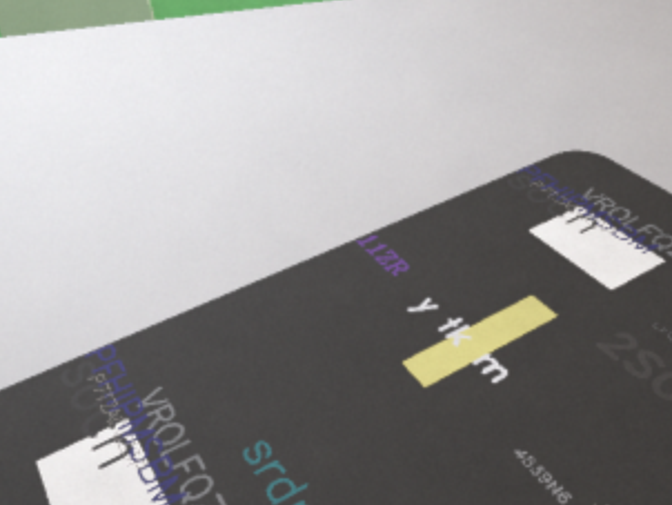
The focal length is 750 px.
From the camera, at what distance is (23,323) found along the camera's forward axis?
0.976ft

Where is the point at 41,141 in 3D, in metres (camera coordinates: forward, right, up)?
(0.410, -0.159, 0.060)

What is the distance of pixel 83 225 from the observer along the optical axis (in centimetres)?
34.6

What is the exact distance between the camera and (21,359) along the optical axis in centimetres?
28.2

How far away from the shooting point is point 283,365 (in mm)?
269

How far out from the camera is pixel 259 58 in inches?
18.68

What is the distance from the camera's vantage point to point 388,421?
247 mm

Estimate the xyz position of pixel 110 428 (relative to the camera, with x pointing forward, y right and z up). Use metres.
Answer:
(0.254, -0.074, -0.058)

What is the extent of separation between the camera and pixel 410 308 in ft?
0.944

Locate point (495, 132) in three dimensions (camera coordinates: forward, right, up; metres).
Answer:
(0.386, 0.082, 0.062)

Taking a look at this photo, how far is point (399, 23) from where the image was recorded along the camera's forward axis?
0.505 metres

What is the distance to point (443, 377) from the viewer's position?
0.854 feet
